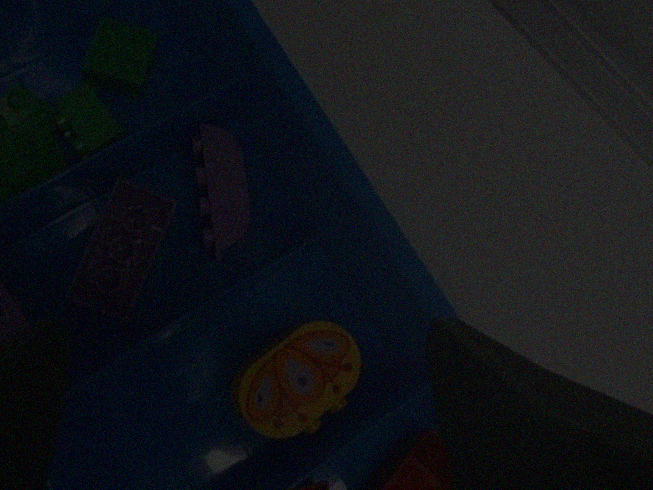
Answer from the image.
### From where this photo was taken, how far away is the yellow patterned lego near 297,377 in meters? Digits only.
0.313

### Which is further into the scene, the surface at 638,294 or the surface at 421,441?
surface at 638,294

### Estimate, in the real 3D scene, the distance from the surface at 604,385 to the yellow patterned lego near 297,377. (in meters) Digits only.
0.191

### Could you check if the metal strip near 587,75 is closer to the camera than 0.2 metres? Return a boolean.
false

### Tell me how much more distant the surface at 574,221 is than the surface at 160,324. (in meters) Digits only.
0.079

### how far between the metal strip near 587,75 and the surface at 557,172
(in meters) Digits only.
0.069

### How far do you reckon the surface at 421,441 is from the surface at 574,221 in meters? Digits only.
0.166

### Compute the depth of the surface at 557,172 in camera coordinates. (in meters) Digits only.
0.413

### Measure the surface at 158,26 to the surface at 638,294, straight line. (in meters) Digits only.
0.318

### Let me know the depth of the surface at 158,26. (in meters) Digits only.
0.359

